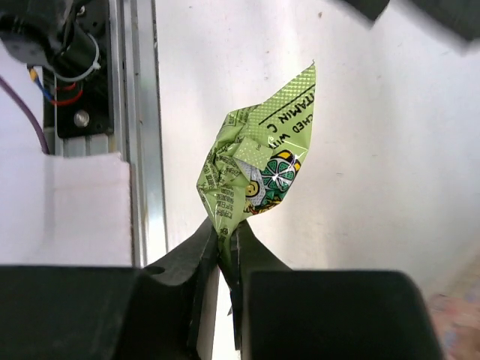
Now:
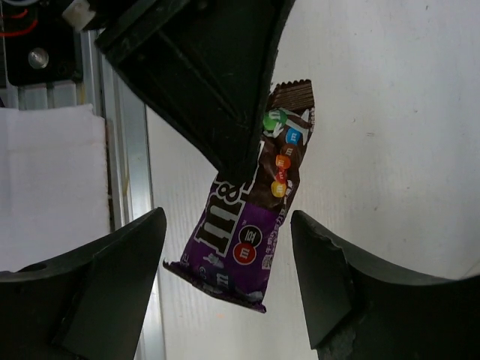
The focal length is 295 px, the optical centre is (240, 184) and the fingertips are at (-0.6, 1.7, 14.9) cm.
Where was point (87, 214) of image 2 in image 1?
[113, 239]
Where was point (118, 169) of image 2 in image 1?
[139, 204]
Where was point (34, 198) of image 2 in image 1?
[72, 226]
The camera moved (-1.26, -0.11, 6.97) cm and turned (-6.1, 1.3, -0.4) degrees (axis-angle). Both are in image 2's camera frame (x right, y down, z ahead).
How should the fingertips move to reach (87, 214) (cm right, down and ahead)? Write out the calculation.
Same point in image 1: (113, 239)
Lens distortion: small
Corrected for the turn = (113, 239) rotated by (6.1, -1.3, 0.4) degrees = (107, 206)
Parallax in x = 107 - 87 = 20 px
Pixels from centre = 107 - 240 = -133 px
Depth = (focal length · move right - pixels from centre · move ahead) / parallax = (295 · (-1.26) - (-133) · 6.97) / 20 = (-371.7 - (-927.01)) / 20 = 555.31 / 20 = 27.8 cm
Right of the camera ≈ -14.6 cm
Down from the camera ≈ 2.8 cm
From the fingertips = (right, down, depth) - fingertips = (-14.6, 2.8, 27.8) - (-0.6, 1.7, 14.9) = (-14.0, 1.1, 12.9) cm
Is that point where the fingertips would close? no
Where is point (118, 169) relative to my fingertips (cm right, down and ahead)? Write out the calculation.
Same point in image 1: (139, 204)
Lens distortion: small
Corrected for the turn = (139, 204) rotated by (6.1, -1.3, 0.4) degrees = (132, 172)
Parallax in x = 132 - 118 = 14 px
Pixels from centre = 132 - 240 = -108 px
Depth = (focal length · move right - pixels from centre · move ahead) / parallax = (295 · (-1.26) - (-108) · 6.97) / 14 = (-371.7 - (-752.76)) / 14 = 381.06 / 14 = 27.2 cm
Right of the camera = (x - centre x) · depth / focal length = (118 - 240) · 27.2 / 295 = -11.2 cm
Down from the camera = (y - centre y) · depth / focal length = (169 - 184) · 27.2 / 295 = -1.4 cm
From the fingertips = (right, down, depth) - fingertips = (-11.2, -1.4, 27.2) - (-0.6, 1.7, 14.9) = (-10.6, -3.1, 12.3) cm
Is that point where the fingertips would close? no
